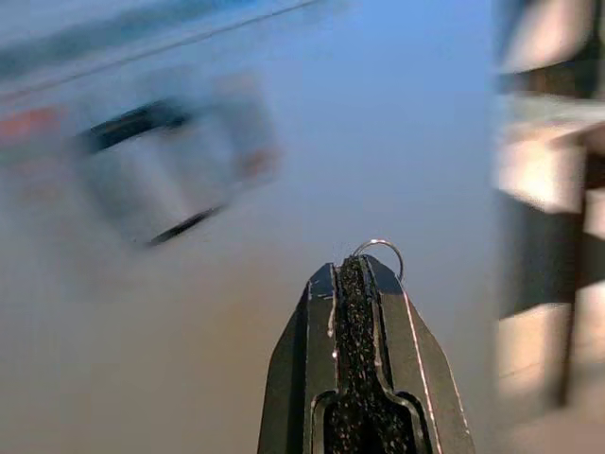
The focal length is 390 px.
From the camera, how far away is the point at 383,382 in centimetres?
6.5

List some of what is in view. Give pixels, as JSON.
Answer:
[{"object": "key ring", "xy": [381, 251]}]

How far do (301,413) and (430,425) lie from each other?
2.1 centimetres

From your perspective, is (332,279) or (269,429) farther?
(332,279)

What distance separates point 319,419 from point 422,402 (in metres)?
0.02

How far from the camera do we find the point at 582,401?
0.86m

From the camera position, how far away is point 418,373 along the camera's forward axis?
0.07m

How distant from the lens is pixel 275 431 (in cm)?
6.2

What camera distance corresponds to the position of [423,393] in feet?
0.21

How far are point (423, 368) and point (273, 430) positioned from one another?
2.8cm

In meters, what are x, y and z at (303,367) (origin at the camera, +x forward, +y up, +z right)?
(0.070, -0.026, 0.000)

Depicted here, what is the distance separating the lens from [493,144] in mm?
297

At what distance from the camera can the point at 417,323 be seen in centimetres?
7.8

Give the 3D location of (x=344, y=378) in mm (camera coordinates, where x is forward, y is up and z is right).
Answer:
(68, -27, 7)

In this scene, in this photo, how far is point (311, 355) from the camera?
2.81 inches

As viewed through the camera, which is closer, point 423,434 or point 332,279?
point 423,434
